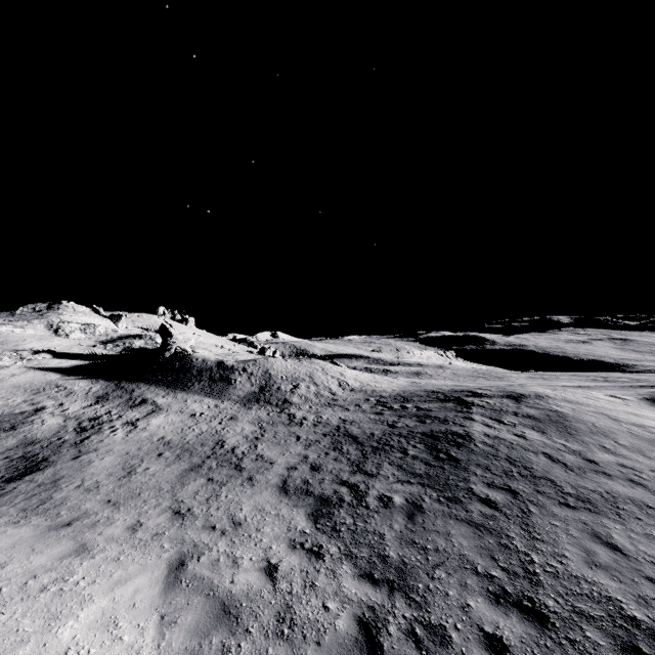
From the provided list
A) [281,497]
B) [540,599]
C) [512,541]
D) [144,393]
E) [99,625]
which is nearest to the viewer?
[99,625]

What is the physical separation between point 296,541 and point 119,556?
385 cm

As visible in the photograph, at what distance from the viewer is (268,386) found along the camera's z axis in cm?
2709

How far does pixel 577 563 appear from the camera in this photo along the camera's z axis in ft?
21.7

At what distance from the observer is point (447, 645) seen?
5.08 metres

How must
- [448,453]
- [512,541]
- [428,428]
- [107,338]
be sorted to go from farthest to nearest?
[107,338] > [428,428] > [448,453] > [512,541]

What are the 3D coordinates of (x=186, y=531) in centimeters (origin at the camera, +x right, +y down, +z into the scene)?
(-347, 504, 809)

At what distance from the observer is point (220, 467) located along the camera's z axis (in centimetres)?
1245

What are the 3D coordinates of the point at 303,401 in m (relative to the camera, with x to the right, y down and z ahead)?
(-1.70, 5.25, 23.19)

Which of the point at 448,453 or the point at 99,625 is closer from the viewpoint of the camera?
the point at 99,625

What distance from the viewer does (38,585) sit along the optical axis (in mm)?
6156

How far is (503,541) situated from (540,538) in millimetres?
903

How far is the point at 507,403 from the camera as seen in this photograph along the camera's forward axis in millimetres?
18172

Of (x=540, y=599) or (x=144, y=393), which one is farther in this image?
(x=144, y=393)

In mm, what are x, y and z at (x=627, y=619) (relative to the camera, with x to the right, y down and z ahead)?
(4912, 4778, 5355)

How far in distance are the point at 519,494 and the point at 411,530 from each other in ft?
11.6

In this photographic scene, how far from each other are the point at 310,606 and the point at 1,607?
5279 mm

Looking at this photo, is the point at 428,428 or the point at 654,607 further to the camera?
the point at 428,428

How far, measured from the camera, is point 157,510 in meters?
9.25

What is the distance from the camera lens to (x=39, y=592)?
599cm

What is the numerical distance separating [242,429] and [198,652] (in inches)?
502

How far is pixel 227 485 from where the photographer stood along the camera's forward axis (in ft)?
35.3

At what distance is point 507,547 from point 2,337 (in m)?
50.5
